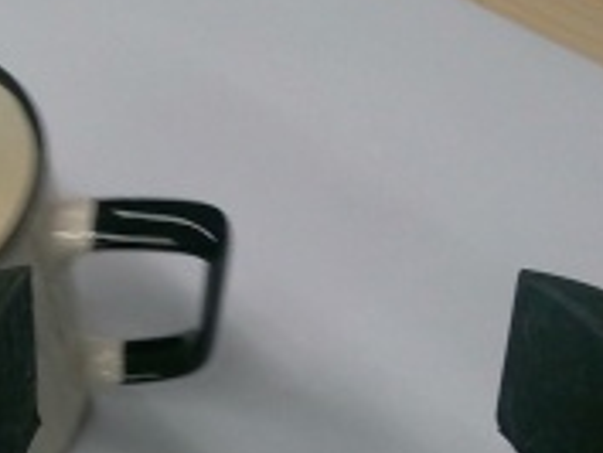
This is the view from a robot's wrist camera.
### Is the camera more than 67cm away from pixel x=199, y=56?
No.

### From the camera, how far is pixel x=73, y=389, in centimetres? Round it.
~18cm.

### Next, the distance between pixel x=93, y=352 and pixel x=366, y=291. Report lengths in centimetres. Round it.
~10cm.

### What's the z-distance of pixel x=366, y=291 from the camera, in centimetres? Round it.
~25cm.

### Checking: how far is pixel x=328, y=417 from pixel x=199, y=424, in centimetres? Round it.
~4cm.

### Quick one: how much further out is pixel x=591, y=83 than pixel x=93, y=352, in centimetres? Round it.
~13cm.

